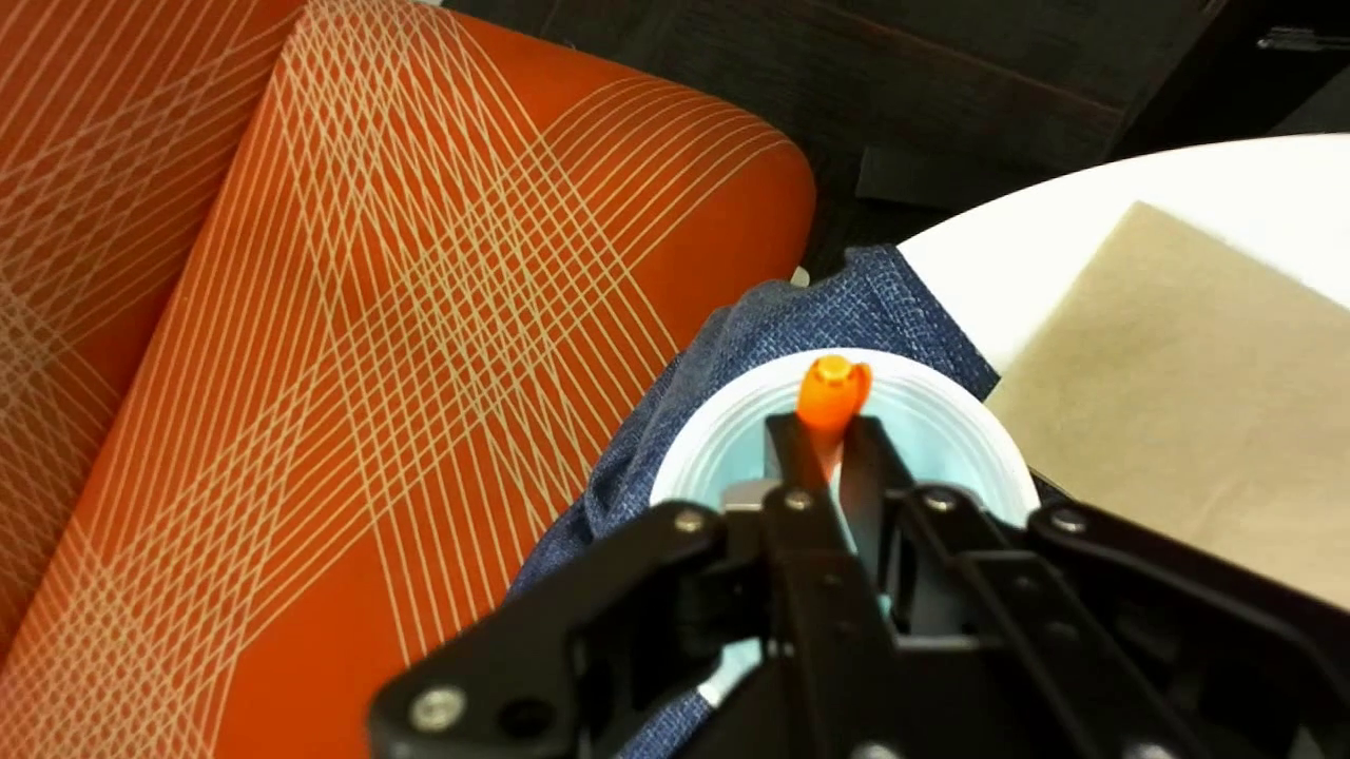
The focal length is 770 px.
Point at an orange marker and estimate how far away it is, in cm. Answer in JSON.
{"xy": [836, 383], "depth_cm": 15.8}
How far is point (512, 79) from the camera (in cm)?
65.3
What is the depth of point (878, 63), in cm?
103.0
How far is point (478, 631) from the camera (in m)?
0.095
